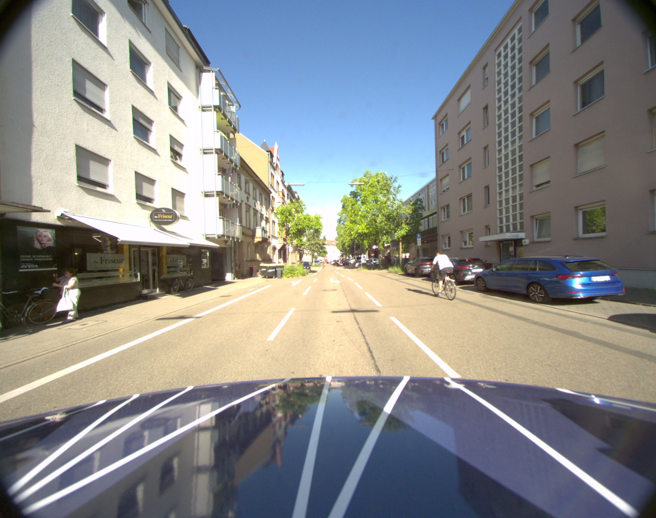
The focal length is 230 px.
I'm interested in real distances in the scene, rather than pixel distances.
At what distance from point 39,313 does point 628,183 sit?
19.3 m

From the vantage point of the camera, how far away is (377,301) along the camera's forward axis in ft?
29.7

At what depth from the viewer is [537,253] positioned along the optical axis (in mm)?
12157

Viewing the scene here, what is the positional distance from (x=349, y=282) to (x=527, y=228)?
422 inches

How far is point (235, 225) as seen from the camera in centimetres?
1663

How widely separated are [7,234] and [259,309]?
21.6 feet

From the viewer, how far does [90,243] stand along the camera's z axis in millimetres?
12343

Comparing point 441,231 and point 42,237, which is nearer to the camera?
point 42,237

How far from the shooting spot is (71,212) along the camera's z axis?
24.1 ft

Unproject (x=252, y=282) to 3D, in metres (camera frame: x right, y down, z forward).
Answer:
(-6.15, 1.70, 18.51)

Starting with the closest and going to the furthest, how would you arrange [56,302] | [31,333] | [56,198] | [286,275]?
[31,333] → [56,302] → [56,198] → [286,275]

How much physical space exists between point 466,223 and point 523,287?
12.2 m

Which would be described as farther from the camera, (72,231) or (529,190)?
(529,190)

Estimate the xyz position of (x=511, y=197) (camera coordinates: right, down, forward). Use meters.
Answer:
(11.03, -3.90, 13.96)

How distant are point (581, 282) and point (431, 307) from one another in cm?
393

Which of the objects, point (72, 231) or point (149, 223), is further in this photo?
point (149, 223)

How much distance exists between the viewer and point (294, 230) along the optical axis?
75.6ft

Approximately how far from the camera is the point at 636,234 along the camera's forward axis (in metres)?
8.18

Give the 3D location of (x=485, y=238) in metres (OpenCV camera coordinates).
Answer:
(9.95, -1.44, 14.70)

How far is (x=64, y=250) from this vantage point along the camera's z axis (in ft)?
23.3

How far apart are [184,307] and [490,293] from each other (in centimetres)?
1310

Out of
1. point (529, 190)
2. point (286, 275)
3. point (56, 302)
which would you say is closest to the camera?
point (56, 302)

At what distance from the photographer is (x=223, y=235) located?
583 inches
